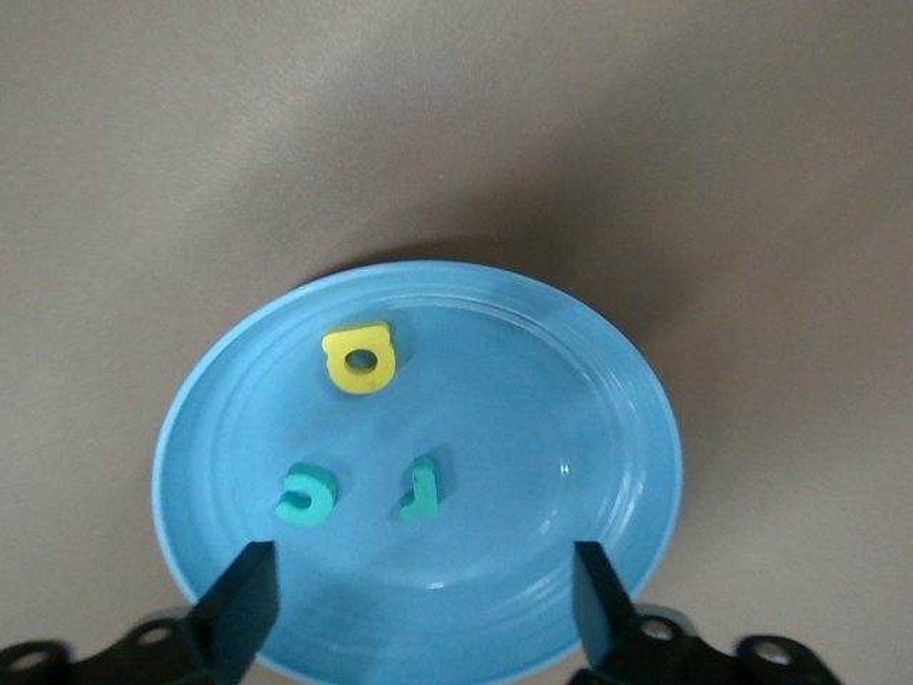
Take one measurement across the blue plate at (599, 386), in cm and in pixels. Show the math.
Physical size ≈ 19.0 cm
Edges: (153, 473), (681, 473)
Size in pixels = 681 - 153 = 528 px
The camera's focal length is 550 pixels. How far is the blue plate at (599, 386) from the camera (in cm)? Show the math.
Depth = focal length × physical size / size in pixels = 550 × 19.0 / 528 = 19.8 cm
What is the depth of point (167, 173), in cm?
18.0
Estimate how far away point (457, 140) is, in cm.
18.4
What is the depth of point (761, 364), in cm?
22.5
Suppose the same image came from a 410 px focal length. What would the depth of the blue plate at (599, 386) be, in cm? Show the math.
Depth = focal length × physical size / size in pixels = 410 × 19.0 / 528 = 14.8 cm
